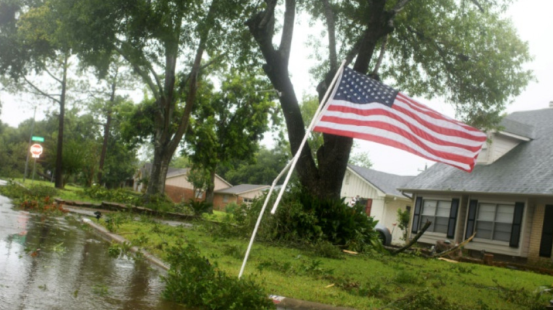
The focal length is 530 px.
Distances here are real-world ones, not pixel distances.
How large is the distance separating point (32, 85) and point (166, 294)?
37302 mm

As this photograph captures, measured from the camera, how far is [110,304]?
215 inches

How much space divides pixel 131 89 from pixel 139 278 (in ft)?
131

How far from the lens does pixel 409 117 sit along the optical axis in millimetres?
8384

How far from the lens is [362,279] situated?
8855mm

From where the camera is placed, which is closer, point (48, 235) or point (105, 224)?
point (48, 235)

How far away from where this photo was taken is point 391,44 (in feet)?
64.2

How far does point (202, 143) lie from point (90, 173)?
47.2 feet

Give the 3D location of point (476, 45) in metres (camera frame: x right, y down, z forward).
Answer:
(7.11, -3.89, 18.84)

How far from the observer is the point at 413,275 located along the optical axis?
9750 millimetres

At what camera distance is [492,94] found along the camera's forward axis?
1862cm

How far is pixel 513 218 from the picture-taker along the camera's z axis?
21.5 m

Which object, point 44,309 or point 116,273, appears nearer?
point 44,309

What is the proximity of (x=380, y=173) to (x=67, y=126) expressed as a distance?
174 ft

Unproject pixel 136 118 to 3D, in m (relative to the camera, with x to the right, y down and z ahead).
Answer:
(-9.43, -2.47, 35.32)

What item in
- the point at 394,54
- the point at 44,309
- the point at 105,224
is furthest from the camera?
the point at 394,54

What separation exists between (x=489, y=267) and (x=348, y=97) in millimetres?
9942

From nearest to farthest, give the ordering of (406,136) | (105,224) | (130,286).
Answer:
(130,286)
(406,136)
(105,224)

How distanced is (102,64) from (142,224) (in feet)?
18.1

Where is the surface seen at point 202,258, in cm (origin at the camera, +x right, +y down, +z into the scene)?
(-90, 126, 641)

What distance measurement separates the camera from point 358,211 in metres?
16.0

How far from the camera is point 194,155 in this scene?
37.3 m

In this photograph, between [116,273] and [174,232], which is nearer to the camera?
[116,273]
